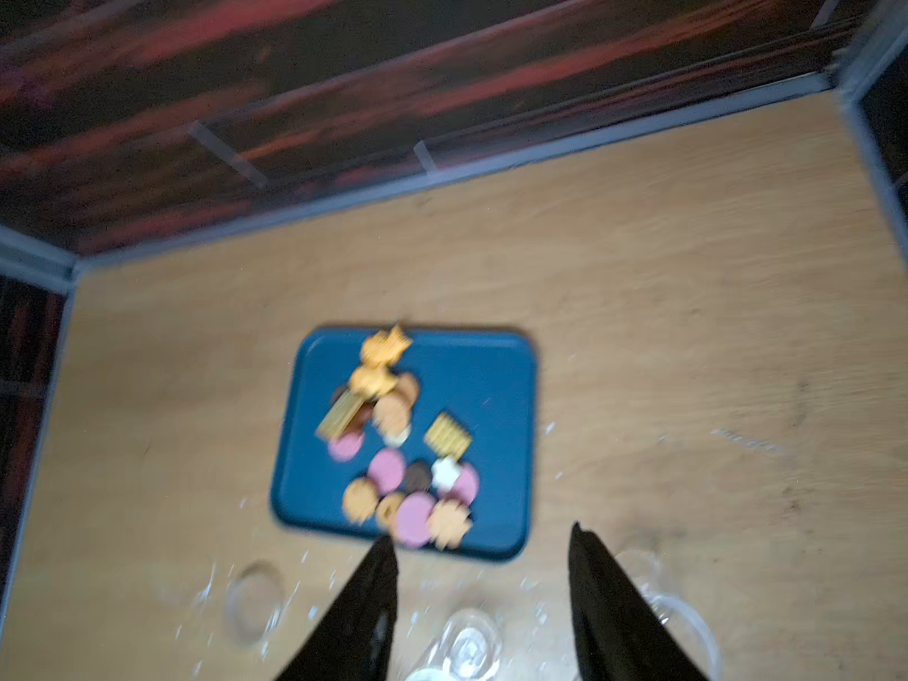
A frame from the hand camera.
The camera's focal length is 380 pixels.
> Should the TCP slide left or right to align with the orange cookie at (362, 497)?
Should be left.
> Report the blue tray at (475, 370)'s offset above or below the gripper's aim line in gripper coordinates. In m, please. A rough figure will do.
For the arm to point straight at the blue tray at (475, 370), its up/down shift in the end effector's frame is 0.14 m down.
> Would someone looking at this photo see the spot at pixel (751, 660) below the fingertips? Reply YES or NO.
YES.
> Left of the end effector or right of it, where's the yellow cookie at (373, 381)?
Left, no doubt.
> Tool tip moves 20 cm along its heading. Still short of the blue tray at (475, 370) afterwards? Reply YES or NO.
YES.
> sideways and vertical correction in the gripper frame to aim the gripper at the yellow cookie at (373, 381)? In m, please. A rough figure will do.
In the gripper's own frame, pointing the fingers straight at the yellow cookie at (373, 381) calls for a shift of 0.12 m to the left and 0.15 m down.
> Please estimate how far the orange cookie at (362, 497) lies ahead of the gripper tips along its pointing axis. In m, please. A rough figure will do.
Approx. 0.24 m.
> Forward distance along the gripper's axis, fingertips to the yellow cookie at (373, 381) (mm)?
312 mm along the approach axis.
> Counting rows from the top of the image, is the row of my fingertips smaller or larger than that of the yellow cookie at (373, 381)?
The row number is larger for the fingertips.
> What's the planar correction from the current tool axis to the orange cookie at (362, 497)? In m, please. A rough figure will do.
The gripper should go 0.13 m to the left and 0.25 m down.
